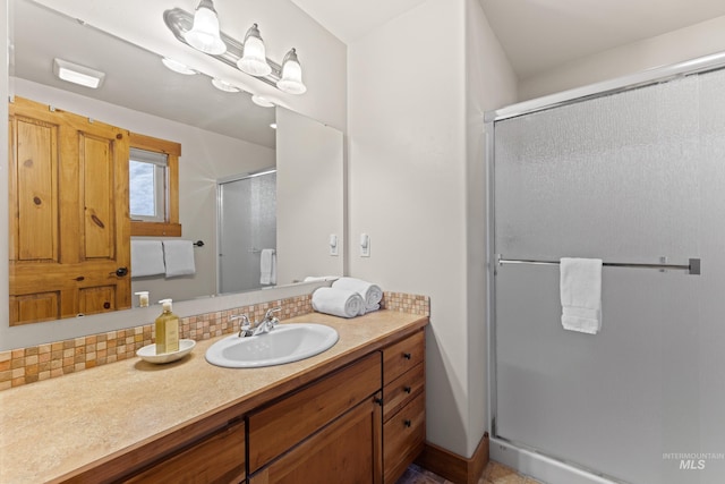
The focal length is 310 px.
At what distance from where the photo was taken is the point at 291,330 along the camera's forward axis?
1420 millimetres

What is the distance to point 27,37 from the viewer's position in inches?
36.6

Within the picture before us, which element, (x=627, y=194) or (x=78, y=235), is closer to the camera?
(x=78, y=235)

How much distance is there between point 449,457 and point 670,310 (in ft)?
3.96

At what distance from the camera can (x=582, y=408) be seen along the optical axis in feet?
5.00

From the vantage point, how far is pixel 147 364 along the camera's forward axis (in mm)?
1032

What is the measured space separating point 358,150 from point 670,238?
1572 millimetres

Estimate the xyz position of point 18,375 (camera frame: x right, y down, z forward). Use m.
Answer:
(-0.96, 0.37, 0.88)

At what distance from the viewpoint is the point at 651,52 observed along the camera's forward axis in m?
1.99

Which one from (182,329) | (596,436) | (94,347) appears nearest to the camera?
(94,347)

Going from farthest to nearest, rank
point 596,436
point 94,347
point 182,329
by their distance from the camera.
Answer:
point 596,436 > point 182,329 > point 94,347

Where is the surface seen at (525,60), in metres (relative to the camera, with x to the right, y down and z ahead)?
(1.17, -1.30, 2.26)

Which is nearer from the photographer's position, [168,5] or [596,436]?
[168,5]

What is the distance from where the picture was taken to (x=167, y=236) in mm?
1238

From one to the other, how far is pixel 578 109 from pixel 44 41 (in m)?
2.08

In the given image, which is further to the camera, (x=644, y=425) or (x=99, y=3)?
(x=644, y=425)

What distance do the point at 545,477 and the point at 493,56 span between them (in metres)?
2.35

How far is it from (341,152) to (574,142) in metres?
1.25

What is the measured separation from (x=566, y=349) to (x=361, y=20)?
209cm

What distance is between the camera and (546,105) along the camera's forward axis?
5.17ft

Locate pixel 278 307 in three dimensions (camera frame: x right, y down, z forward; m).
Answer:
(-0.42, 0.33, 1.58)

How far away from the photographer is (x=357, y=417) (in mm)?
1202

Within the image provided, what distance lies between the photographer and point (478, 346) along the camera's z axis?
1.67 m
